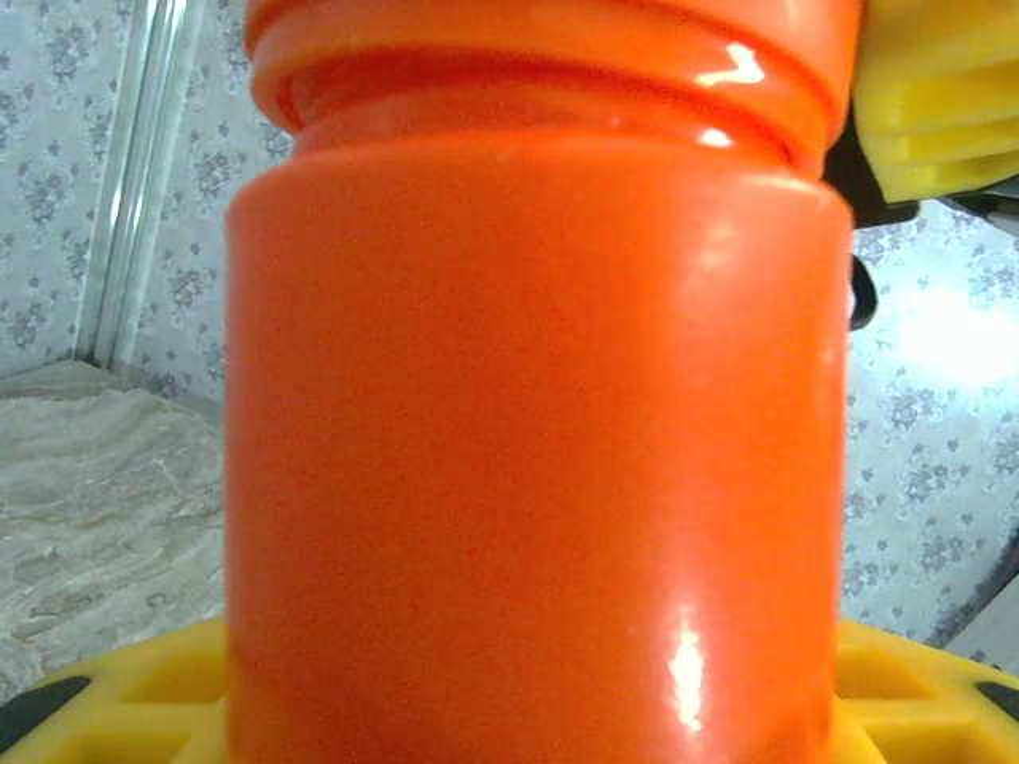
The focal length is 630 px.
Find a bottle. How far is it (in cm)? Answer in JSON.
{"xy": [538, 266], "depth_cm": 4.3}
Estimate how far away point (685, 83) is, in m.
0.05
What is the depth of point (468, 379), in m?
0.04
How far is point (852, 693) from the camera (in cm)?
6.7
